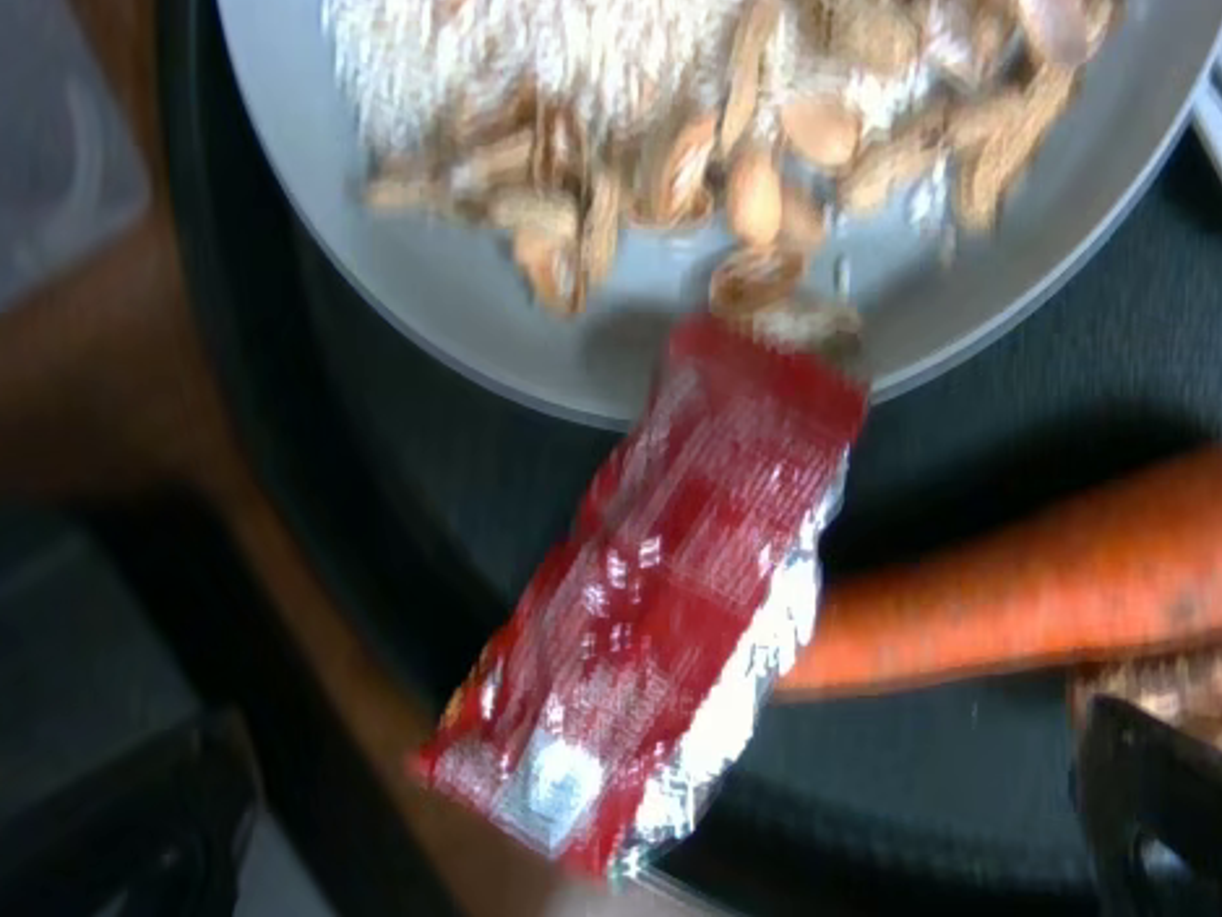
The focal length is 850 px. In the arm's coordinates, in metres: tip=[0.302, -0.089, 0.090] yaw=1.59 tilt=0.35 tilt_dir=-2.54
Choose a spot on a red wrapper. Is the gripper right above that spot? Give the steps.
Red wrapper: pixel (702, 569)
Spot straight below the gripper: (725, 601)
Gap right in the picture ≈ -0.004 m
Gap up in the picture ≈ 0.005 m
Picture right, in the arm's axes = (cos(yaw), sin(yaw)) = (cos(1.59), sin(1.59)) = (-0.019, 1.000)
Picture up, in the arm's axes = (-sin(yaw), cos(yaw)) = (-1.000, -0.019)
Move = gap right × picture right + gap up × picture up = -0.004 × (-0.019, 1.000) + 0.005 × (-1.000, -0.019) = (-0.005, -0.004) m
New position = tip + move = (0.302, -0.089) + (-0.005, -0.004) = (0.297, -0.093) m
Distance to move = √((-0.005)² + (-0.004)²) = 0.006 m
Lined up (within 0.02 m)? 0.006 < 0.02, so yes
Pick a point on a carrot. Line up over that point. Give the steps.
Carrot: pixel (1199, 550)
Spot straight below the gripper: (725, 601)
Gap right in the picture ≈ 0.081 m
Gap up in the picture ≈ 0.008 m
Picture right, in the arm's axes = (cos(yaw), sin(yaw)) = (cos(1.59), sin(1.59)) = (-0.019, 1.000)
Picture up, in the arm's axes = (-sin(yaw), cos(yaw)) = (-1.000, -0.019)
Move = gap right × picture right + gap up × picture up = 0.081 × (-0.019, 1.000) + 0.008 × (-1.000, -0.019) = (-0.010, 0.081) m
New position = tip + move = (0.302, -0.089) + (-0.010, 0.081) = (0.292, -0.008) m
Distance to move = √((-0.010)² + 0.081²) = 0.082 m
Lined up already (within 0.02 m)? 0.082 ≥ 0.02, so no
